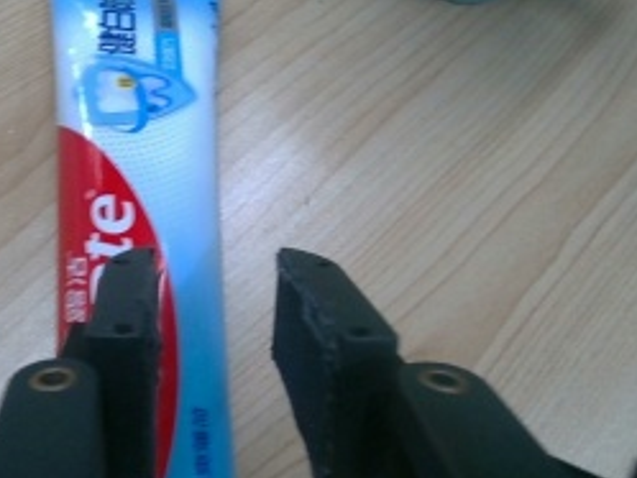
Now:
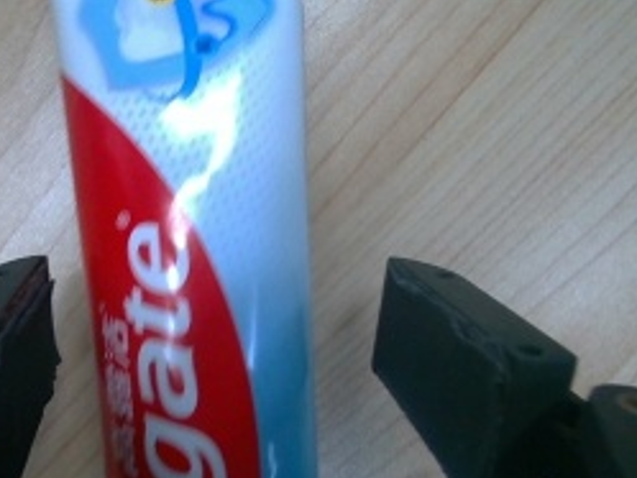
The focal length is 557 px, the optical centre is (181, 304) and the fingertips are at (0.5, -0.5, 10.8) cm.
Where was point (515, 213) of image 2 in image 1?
[375, 253]
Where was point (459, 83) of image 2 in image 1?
[325, 172]
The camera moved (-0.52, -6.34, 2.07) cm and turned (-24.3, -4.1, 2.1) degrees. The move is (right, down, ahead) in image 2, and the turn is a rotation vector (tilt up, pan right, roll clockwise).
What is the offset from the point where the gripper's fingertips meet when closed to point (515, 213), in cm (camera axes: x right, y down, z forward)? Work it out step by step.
Match in image 1: (375, 253)
Lens distortion: small
With the camera's turn undone = (375, 253) rotated by (24.3, 4.1, -2.1) degrees = (448, -28)
Shift in y = -28 - 213 = -241 px
Pixels from centre = -28 - 304 = -332 px
Depth = (focal length * move down - pixels from centre * move ahead) / shift = (557 * (-6.34) - (-332) * 2.07) / (-241) = (-3531.38 - (-687.24)) / (-241) = -2844.14 / (-241) = 11.8 cm
Right of the camera = (x - centre x) * depth / focal length = (515 - 181) * 11.8 / 557 = 7.1 cm
Down from the camera = (y - centre y) * depth / focal length = (213 - 304) * 11.8 / 557 = -1.9 cm
Offset = (right, down, depth) - fingertips = (7.1, -1.9, 11.8) - (0.5, -0.5, 10.8) = (6.6, -1.4, 1.0) cm
Between the fingers? no
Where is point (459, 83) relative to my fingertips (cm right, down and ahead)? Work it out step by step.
Match in image 1: (325, 172)
Lens distortion: small
With the camera's turn undone = (325, 172) rotated by (24.3, 4.1, -2.1) degrees = (397, -142)
Shift in y = -142 - 83 = -225 px
Pixels from centre = -142 - 304 = -446 px
Depth = (focal length * move down - pixels from centre * move ahead) / shift = (557 * (-6.34) - (-446) * 2.07) / (-225) = (-3531.38 - (-923.22)) / (-225) = -2608.16 / (-225) = 11.6 cm
Right of the camera = (x - centre x) * depth / focal length = (459 - 181) * 11.6 / 557 = 5.8 cm
Down from the camera = (y - centre y) * depth / focal length = (83 - 304) * 11.6 / 557 = -4.6 cm
Offset = (right, down, depth) - fingertips = (5.8, -4.6, 11.6) - (0.5, -0.5, 10.8) = (5.3, -4.1, 0.8) cm
Between the fingers? no
